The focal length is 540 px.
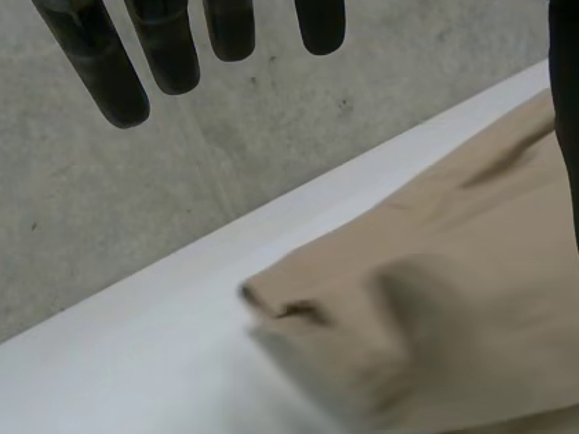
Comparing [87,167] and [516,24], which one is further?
[516,24]

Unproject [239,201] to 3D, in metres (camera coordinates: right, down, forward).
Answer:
(-0.064, -0.019, 0.713)

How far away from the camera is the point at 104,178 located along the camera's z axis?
64.6 cm

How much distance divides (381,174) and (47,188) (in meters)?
0.383

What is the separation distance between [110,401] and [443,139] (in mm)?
510

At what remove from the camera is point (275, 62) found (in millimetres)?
717

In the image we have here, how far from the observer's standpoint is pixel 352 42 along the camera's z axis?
0.758 meters

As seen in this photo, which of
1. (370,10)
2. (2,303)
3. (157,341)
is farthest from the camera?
(370,10)

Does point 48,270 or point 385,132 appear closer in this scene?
point 48,270

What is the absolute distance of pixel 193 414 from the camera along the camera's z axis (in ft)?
1.169

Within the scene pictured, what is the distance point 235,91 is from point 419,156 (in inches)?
9.75

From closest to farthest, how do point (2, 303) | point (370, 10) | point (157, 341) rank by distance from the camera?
1. point (157, 341)
2. point (2, 303)
3. point (370, 10)

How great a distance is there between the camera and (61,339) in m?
0.557

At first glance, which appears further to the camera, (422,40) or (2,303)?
(422,40)

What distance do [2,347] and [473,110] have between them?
678 mm

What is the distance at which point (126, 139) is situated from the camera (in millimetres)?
652

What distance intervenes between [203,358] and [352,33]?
0.522 metres

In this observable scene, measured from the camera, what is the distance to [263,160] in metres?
0.722

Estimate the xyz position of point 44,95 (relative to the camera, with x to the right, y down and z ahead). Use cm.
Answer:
(-26.5, -13.2, 61.4)

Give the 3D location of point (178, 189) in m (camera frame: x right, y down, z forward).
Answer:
(-0.135, -0.033, 0.681)

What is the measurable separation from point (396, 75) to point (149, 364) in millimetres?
553

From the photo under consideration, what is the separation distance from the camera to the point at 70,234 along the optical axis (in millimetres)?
636

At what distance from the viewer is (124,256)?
0.662 meters
